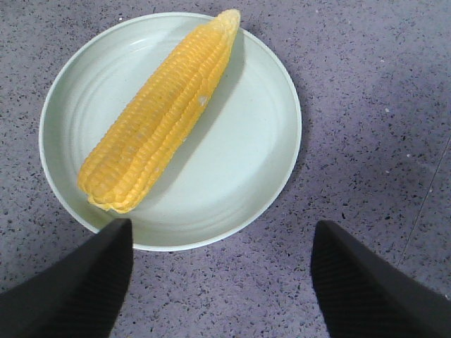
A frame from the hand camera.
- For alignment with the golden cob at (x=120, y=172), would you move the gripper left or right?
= left
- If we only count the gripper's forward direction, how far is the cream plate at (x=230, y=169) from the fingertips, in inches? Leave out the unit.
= 5.9
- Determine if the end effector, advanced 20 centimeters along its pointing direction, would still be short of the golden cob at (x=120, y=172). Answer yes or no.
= No
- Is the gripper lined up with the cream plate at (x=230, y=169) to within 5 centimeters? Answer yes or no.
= Yes
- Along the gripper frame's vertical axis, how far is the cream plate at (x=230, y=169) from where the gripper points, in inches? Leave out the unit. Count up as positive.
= -1.4
